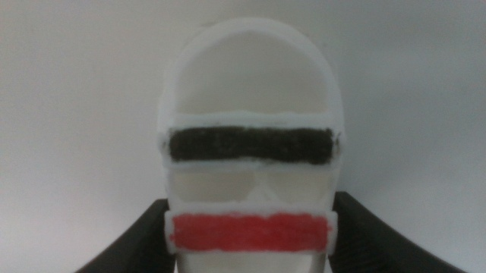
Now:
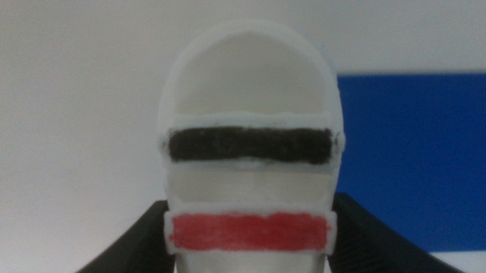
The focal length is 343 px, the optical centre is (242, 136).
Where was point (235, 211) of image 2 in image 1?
moved
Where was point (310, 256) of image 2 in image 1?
moved
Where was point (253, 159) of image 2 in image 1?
moved
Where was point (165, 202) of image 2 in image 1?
on the gripper
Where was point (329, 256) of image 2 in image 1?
on the gripper
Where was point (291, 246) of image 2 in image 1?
moved
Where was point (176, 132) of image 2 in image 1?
moved
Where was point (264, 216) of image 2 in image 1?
moved
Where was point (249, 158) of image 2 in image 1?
moved
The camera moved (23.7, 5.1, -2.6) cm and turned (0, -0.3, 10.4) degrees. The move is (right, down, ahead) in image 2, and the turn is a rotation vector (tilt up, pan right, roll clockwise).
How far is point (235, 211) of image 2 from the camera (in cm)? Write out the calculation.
Match in image 1: it moved, so can't triangulate
Depth by eye ≈ 9.4 cm
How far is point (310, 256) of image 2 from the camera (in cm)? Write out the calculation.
Match in image 1: it moved, so can't triangulate
Depth by eye ≈ 9.7 cm
